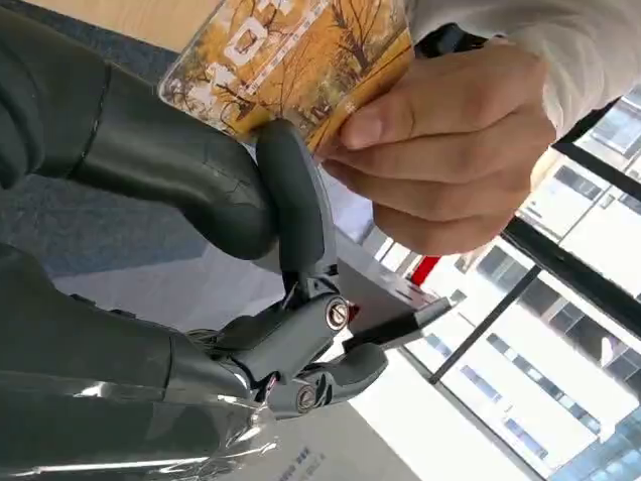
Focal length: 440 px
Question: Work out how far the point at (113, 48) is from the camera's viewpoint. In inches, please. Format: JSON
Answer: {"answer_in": 46.8}

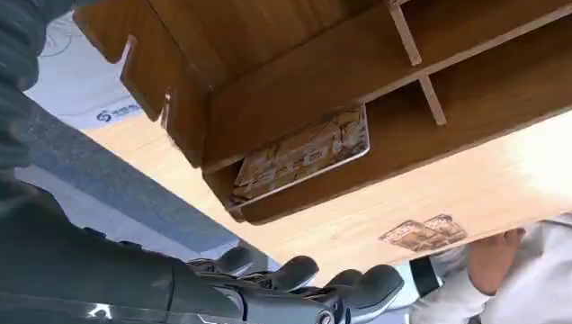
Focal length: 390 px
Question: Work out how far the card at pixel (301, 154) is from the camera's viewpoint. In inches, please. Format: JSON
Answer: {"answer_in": 5.7}

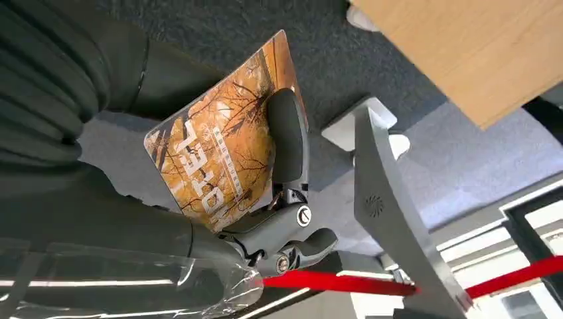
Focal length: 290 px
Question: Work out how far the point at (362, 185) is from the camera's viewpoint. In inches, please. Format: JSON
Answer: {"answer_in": 51.9}

